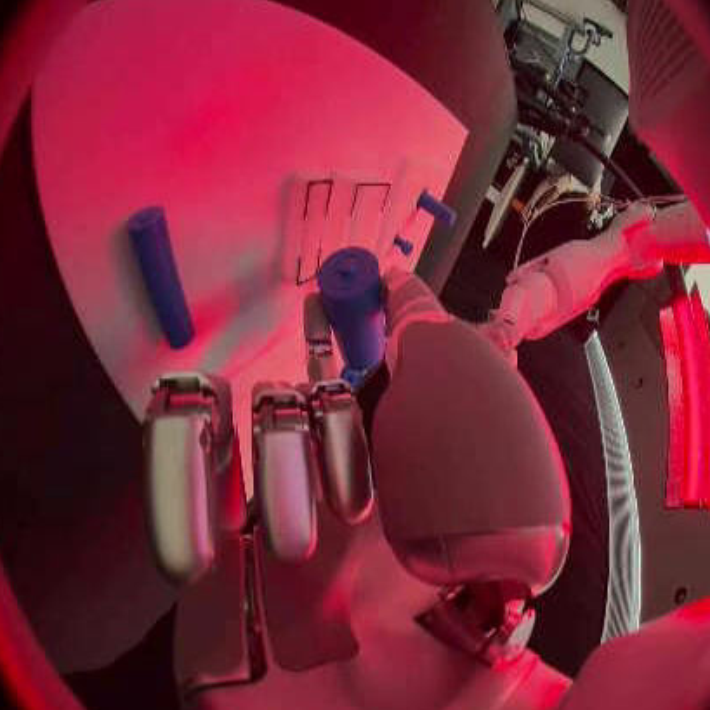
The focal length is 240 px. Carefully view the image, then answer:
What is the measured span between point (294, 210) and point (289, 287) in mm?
46

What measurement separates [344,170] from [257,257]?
73mm

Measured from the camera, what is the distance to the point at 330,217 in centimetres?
13.5

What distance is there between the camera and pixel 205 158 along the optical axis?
73 millimetres

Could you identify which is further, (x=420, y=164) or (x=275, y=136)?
(x=420, y=164)

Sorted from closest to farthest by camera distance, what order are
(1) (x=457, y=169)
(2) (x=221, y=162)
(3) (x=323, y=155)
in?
(2) (x=221, y=162) < (3) (x=323, y=155) < (1) (x=457, y=169)

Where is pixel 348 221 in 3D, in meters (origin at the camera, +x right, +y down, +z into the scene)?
(-0.005, -0.071, 0.147)

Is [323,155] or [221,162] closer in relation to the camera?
[221,162]

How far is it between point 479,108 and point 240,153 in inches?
13.38

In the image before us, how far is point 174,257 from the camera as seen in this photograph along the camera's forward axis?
8.4 cm

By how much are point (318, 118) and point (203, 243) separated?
0.258 ft

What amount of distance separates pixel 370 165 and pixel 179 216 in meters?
0.130

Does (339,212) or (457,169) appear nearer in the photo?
(339,212)

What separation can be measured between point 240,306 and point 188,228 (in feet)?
0.177

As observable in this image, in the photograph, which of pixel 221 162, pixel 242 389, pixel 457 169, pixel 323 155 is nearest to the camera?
pixel 221 162

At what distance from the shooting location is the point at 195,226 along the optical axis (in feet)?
0.283

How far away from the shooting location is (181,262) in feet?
0.293

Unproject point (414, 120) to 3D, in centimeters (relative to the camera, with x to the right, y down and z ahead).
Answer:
(4.6, -15.8, 15.5)

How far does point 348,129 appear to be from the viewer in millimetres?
119

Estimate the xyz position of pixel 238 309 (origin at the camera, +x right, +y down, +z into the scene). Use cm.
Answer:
(-7.2, -2.2, 13.4)

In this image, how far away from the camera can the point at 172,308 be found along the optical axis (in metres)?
0.087

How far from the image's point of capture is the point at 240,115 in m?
0.073

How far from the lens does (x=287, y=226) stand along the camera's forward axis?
13.0 cm
